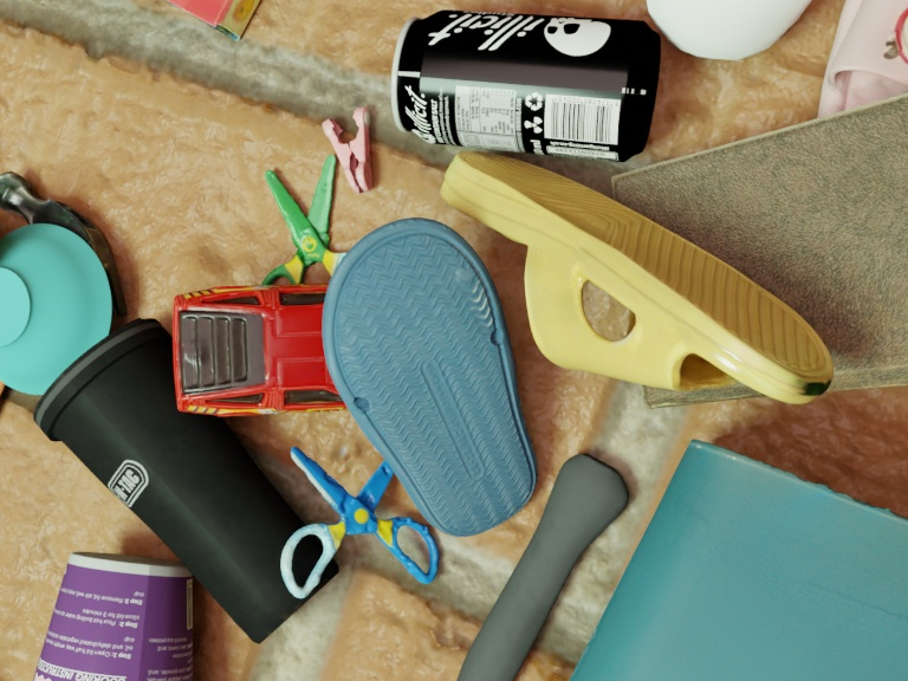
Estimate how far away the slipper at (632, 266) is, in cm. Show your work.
Opposite edges: (441, 184), (832, 380)
Real span parallel to the image plane ≈ 23.9 cm
Apparent span = √((832 - 441)² + (380 - 184)²) = 437 px
Focal length ≈ 1080 px
Depth = focal length × real span / apparent span = 1080 × 23.9 / 437 = 59.1 cm
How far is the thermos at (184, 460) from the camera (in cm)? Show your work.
Opposite edges: (67, 367), (303, 603)
Real span parallel to the image plane ≈ 21.9 cm
Apparent span = √((303 - 67)² + (603 - 367)²) = 334 px
Depth = focal length × real span / apparent span = 1080 × 21.9 / 334 = 70.8 cm
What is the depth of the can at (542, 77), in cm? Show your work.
Opposite edges: (391, 72), (657, 92)
Real span parallel to the image plane ≈ 15.9 cm
Apparent span = √((657 - 391)² + (92 - 72)²) = 267 px
Depth = focal length × real span / apparent span = 1080 × 15.9 / 267 = 64.3 cm
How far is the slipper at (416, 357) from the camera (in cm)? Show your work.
Opposite edges: (381, 226), (472, 536)
Real span parallel to the image plane ≈ 19.0 cm
Apparent span = √((472 - 381)² + (536 - 226)²) = 323 px
Depth = focal length × real span / apparent span = 1080 × 19.0 / 323 = 63.5 cm
